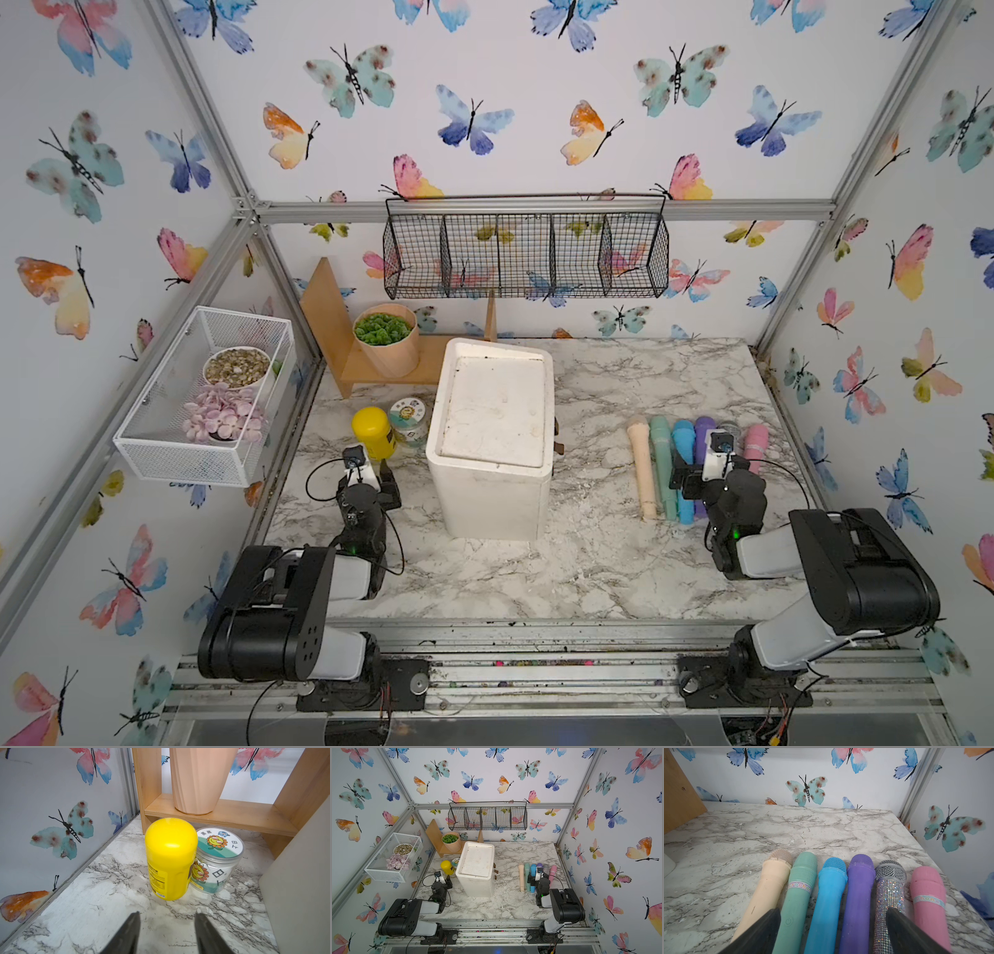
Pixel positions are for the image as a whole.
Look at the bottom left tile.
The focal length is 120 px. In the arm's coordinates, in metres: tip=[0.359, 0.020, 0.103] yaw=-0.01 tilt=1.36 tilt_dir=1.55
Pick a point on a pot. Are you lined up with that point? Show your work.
Pot: at (196, 780)
Spot straight below the gripper: (163, 950)
Gap right in the image ≈ 0.055 m
Gap up in the image ≈ 0.204 m
Image right, in the arm's axes = (cos(yaw), sin(yaw)) = (cos(-0.01), sin(-0.01)) = (1.000, -0.010)
Image up, in the arm's axes = (-sin(yaw), cos(yaw)) = (0.010, 1.000)
Move = gap right · image right + gap up · image up = 0.055 · (1.000, -0.010) + 0.204 · (0.010, 1.000) = (0.057, 0.203) m
Goal = tip + move = (0.359, 0.020) + (0.057, 0.203) = (0.416, 0.223) m
Distance to move = √(0.057² + 0.203²) = 0.211 m
Lined up (within 0.02 m)? 0.211 ≥ 0.02, so no
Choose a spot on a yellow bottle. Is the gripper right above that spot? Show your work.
Yellow bottle: at (170, 858)
Spot straight below the gripper: (163, 950)
Gap right in the image ≈ 0.003 m
Gap up in the image ≈ 0.057 m
Image right, in the arm's axes = (cos(yaw), sin(yaw)) = (cos(-0.01), sin(-0.01)) = (1.000, -0.010)
Image up, in the arm's axes = (-sin(yaw), cos(yaw)) = (0.010, 1.000)
Move = gap right · image right + gap up · image up = 0.003 · (1.000, -0.010) + 0.057 · (0.010, 1.000) = (0.004, 0.057) m
Goal = tip + move = (0.359, 0.020) + (0.004, 0.057) = (0.363, 0.077) m
Distance to move = √(0.004² + 0.057²) = 0.057 m
Lined up (within 0.02 m)? 0.057 ≥ 0.02, so no
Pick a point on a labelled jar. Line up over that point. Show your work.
Labelled jar: at (219, 847)
Spot straight below the gripper: (163, 950)
Gap right in the image ≈ 0.079 m
Gap up in the image ≈ 0.094 m
Image right, in the arm's axes = (cos(yaw), sin(yaw)) = (cos(-0.01), sin(-0.01)) = (1.000, -0.010)
Image up, in the arm's axes = (-sin(yaw), cos(yaw)) = (0.010, 1.000)
Move = gap right · image right + gap up · image up = 0.079 · (1.000, -0.010) + 0.094 · (0.010, 1.000) = (0.080, 0.093) m
Goal = tip + move = (0.359, 0.020) + (0.080, 0.093) = (0.439, 0.113) m
Distance to move = √(0.080² + 0.093²) = 0.123 m
Lined up already (within 0.02 m)? 0.123 ≥ 0.02, so no
